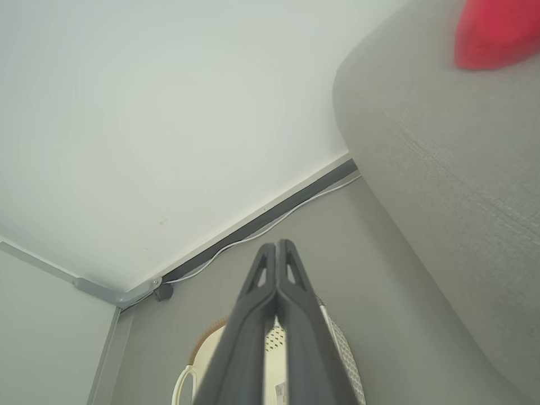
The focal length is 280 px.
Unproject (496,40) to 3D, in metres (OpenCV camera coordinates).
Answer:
(0.173, -0.124, 0.211)

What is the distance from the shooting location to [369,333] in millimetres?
493

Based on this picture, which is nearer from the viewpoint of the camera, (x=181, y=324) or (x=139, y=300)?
(x=181, y=324)

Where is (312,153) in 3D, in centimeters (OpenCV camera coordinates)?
(11.5, -13.5, 78.1)

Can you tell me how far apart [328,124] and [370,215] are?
0.26 m

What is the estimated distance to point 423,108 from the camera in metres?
0.28

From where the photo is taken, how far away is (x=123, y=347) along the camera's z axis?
3.025 feet

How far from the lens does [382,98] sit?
1.112 ft

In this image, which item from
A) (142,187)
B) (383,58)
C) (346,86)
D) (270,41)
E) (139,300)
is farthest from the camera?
(139,300)

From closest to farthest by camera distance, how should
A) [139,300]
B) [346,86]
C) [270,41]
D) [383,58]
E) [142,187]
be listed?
[383,58]
[346,86]
[270,41]
[142,187]
[139,300]

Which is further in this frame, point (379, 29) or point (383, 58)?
point (379, 29)

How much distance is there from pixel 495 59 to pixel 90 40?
0.66 metres

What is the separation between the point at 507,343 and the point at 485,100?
19.7 cm

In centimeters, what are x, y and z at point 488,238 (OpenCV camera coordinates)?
(15.5, 2.5, 19.2)

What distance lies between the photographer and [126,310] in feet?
3.33

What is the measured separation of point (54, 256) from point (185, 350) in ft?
1.71

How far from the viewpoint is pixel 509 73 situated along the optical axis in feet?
0.71

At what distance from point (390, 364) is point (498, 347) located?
0.25 meters

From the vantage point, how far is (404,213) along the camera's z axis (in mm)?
332

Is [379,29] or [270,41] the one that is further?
[270,41]

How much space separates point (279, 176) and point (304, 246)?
21.6 centimetres

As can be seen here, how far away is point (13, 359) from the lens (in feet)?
2.14

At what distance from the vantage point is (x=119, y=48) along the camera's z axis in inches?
22.51
